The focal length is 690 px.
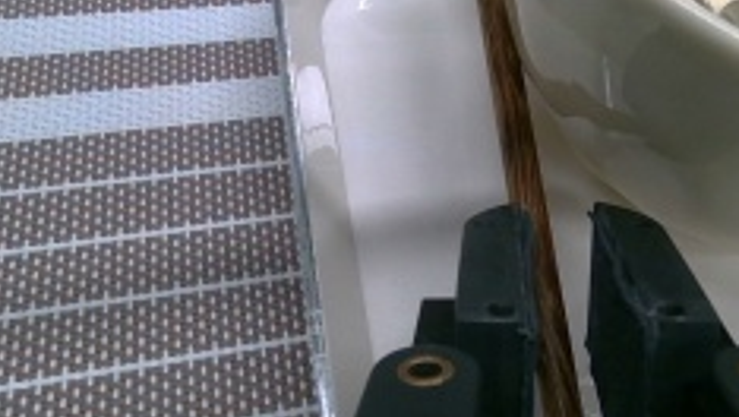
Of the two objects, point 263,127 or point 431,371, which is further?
point 263,127

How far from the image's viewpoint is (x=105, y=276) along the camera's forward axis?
0.431ft

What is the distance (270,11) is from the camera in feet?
0.55

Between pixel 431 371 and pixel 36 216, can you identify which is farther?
pixel 36 216

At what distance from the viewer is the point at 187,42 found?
0.16 meters

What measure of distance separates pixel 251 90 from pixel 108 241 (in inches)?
1.69

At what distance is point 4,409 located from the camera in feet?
0.39

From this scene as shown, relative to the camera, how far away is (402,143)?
0.14 metres

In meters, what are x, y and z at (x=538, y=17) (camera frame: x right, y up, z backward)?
(0.025, 0.028, -0.099)

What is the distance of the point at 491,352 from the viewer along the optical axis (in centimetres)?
7.2

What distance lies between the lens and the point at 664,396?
0.07 m

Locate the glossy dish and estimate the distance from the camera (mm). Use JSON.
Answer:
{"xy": [402, 143], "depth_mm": 144}

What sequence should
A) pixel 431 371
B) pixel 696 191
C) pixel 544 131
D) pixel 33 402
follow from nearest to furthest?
pixel 431 371 < pixel 696 191 < pixel 33 402 < pixel 544 131

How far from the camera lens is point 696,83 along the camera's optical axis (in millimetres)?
75

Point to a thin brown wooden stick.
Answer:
[522, 178]

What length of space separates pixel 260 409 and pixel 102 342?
0.03 m

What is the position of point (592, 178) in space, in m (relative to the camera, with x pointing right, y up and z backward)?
(0.044, 0.006, -0.130)
